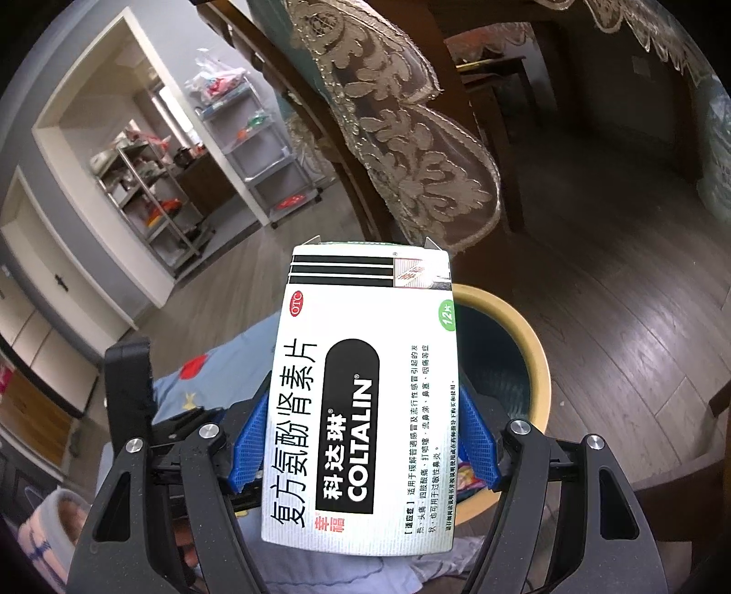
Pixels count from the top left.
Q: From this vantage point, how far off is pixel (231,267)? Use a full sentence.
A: In camera coordinates, pixel (231,267) has a depth of 59 inches.
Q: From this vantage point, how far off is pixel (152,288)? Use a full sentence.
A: In camera coordinates, pixel (152,288) has a depth of 70 inches.
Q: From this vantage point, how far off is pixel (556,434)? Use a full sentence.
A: In camera coordinates, pixel (556,434) has a depth of 13 inches.
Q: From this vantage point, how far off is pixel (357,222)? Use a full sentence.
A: In camera coordinates, pixel (357,222) has a depth of 44 inches.
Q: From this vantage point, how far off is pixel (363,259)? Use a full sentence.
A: In camera coordinates, pixel (363,259) has a depth of 5 inches.
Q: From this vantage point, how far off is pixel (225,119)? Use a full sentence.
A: In camera coordinates, pixel (225,119) has a depth of 47 inches.
